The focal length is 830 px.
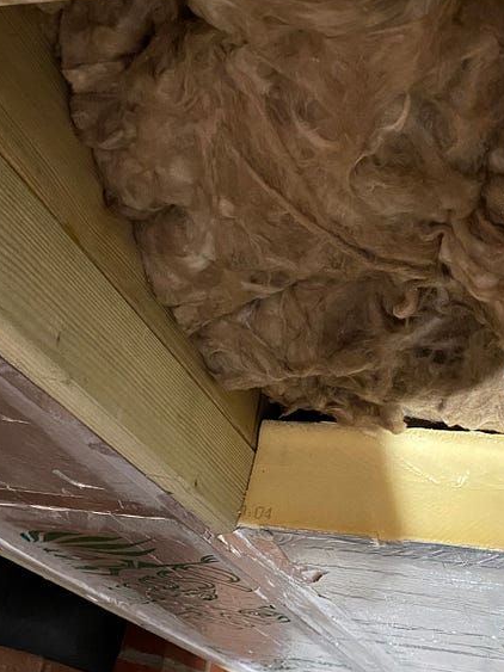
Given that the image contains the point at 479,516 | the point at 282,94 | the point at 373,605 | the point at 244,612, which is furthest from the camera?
the point at 244,612

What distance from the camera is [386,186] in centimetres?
67

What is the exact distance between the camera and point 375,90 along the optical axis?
0.60m

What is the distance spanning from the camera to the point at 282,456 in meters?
1.10

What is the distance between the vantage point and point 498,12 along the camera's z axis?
0.55m

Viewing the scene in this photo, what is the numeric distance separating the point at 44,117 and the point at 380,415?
1.74 ft

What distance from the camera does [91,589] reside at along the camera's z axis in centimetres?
164

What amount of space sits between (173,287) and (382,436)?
344 millimetres

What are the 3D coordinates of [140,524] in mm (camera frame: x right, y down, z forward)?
(-143, 244, 1118)

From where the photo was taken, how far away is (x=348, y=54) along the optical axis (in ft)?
1.92

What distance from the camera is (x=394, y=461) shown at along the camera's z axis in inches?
40.7

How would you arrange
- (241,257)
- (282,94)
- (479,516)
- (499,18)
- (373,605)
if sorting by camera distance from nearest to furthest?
(499,18)
(282,94)
(241,257)
(479,516)
(373,605)

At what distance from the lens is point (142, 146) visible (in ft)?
2.46

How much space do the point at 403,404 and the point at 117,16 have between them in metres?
0.54

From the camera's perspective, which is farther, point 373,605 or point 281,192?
point 373,605

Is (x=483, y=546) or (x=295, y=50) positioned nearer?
(x=295, y=50)

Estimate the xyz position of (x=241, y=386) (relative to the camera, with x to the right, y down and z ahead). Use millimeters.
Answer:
(-11, 60, 1025)

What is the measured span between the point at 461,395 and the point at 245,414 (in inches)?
11.9

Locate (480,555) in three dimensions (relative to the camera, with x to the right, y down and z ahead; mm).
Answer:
(268, 256, 974)

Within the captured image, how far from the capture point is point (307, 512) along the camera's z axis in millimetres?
1058

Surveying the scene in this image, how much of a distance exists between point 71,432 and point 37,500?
0.29m

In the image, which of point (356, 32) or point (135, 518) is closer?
point (356, 32)

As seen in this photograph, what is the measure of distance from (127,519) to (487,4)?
2.62 feet
